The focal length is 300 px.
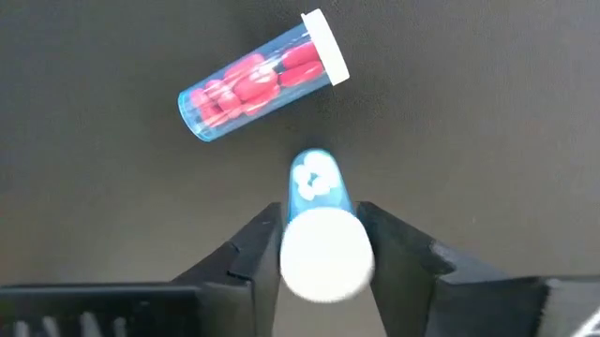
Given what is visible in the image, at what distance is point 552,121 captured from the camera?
5.32 inches

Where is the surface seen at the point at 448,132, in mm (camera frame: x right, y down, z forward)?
(68, -16, 137)

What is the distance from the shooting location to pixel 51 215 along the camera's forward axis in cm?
15.6

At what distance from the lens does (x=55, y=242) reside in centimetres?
16.1

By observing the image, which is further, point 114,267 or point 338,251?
point 114,267

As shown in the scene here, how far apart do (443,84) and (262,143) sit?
0.08 metres

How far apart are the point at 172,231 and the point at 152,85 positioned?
0.243ft

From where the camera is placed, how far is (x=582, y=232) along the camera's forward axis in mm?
156

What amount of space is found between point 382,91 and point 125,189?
5.15 inches

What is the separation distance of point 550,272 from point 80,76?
0.25 metres

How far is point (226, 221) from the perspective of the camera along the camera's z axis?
0.15 metres

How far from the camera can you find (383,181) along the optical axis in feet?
0.48

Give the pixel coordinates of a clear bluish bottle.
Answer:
[321,225]

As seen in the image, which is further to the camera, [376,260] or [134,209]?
[134,209]

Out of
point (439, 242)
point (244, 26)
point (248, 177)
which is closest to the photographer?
point (439, 242)

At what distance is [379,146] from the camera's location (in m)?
0.14

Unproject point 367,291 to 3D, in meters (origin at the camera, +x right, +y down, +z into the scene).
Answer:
(0.039, 0.070, 0.170)

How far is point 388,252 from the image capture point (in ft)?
0.26
